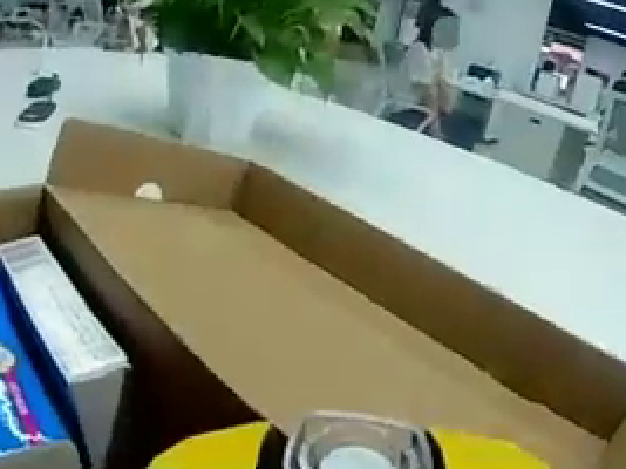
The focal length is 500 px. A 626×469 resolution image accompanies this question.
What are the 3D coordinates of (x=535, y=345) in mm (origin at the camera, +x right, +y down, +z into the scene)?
(114, 58, 232)

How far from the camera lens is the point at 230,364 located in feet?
0.517

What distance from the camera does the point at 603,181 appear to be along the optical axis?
2135 millimetres

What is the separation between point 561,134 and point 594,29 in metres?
2.115

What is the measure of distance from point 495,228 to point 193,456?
58.4 centimetres

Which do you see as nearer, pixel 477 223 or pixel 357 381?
pixel 357 381

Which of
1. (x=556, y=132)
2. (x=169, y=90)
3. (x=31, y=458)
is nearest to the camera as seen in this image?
(x=31, y=458)

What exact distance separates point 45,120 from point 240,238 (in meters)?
0.555

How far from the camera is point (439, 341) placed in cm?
26.3

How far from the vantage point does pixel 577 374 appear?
21.6 cm

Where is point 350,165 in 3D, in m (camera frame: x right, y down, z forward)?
(0.057, -0.105, 0.745)

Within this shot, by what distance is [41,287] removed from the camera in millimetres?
208

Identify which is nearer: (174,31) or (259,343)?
(259,343)

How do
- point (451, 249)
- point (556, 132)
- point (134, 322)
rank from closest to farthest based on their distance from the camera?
point (134, 322), point (451, 249), point (556, 132)

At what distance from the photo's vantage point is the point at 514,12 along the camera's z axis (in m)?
4.213

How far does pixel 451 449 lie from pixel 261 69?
23.35 inches

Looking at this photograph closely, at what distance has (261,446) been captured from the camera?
0.098 m

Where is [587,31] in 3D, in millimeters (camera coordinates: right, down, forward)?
(2649, -1948, 3966)

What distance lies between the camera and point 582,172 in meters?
2.220

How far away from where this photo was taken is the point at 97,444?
181 millimetres

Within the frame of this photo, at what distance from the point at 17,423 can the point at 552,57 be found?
4.970 m

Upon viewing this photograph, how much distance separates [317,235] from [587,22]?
4948mm
